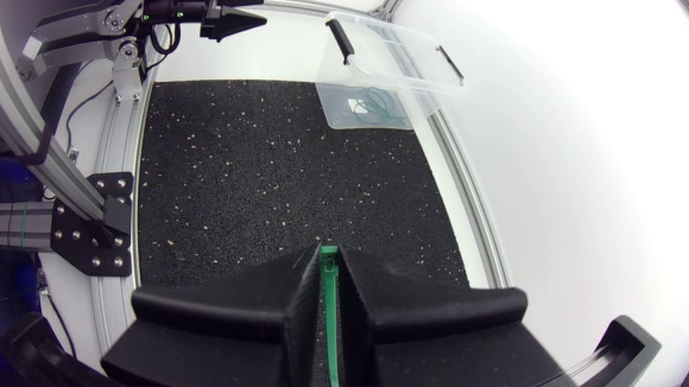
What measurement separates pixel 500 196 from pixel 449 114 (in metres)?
0.267

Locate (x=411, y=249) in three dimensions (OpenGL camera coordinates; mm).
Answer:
(127, -107, -493)

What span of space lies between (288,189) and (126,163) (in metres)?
0.279

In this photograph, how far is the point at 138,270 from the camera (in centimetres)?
29.4

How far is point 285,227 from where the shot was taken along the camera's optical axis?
41.8cm

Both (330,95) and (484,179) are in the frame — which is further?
(484,179)

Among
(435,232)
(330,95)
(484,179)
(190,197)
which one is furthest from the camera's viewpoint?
(484,179)

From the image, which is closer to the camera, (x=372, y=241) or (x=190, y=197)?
(x=190, y=197)

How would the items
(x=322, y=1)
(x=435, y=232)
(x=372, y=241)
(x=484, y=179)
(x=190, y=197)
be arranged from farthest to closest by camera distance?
(x=322, y=1) > (x=484, y=179) > (x=435, y=232) > (x=372, y=241) > (x=190, y=197)

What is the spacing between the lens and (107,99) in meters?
0.347

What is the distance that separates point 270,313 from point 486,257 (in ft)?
2.137

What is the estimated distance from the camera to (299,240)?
1.374ft

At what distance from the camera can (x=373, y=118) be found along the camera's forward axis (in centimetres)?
53.4

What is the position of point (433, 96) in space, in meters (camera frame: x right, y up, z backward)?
(0.180, 0.192, -0.499)

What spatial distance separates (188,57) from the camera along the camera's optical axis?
47.5cm

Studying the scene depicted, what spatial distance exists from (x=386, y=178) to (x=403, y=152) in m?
0.092

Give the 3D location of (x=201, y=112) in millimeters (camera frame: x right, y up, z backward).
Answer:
(-265, 149, -434)

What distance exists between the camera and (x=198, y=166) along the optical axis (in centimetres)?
39.6

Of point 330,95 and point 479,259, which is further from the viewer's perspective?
point 479,259

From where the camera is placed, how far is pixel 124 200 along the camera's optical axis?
0.972 ft

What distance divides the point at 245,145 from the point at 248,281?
0.431 metres

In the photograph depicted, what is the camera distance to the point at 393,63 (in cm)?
59.6

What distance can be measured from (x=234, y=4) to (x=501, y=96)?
597 millimetres
